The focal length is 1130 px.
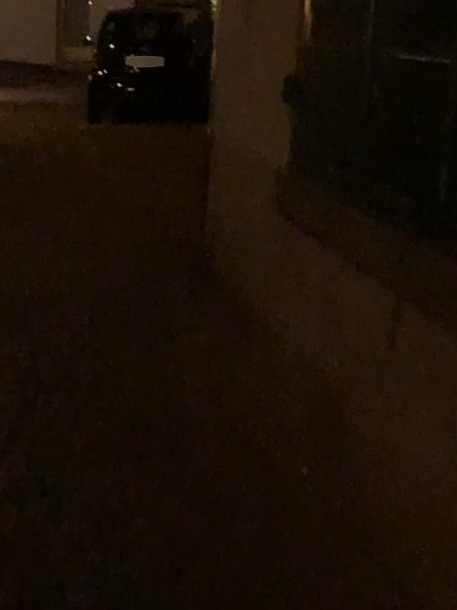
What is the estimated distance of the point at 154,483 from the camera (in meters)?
3.61

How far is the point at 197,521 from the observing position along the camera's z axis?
3361 mm

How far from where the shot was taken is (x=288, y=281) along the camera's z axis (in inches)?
161

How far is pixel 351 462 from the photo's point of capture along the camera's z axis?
3529mm

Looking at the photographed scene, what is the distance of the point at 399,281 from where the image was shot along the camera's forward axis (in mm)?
3002

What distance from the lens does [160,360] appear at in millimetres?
4894

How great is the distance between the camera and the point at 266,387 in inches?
176
